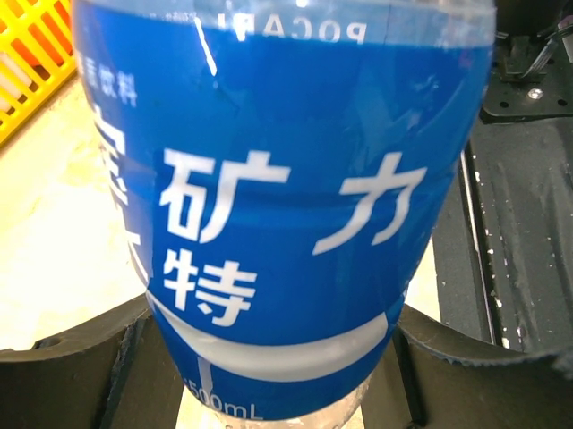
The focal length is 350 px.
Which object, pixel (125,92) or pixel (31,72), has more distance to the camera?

Between pixel (125,92) and pixel (31,72), the greater distance from the camera belongs to pixel (31,72).

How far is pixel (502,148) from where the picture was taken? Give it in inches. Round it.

The image puts pixel (502,148) at a depth of 10 inches.

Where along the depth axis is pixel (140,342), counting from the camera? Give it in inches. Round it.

From the lens, pixel (140,342) is about 3 inches away.

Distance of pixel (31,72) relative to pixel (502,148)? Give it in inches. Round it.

Measured point to point, pixel (502,148) and pixel (31,72) are 15 inches apart.

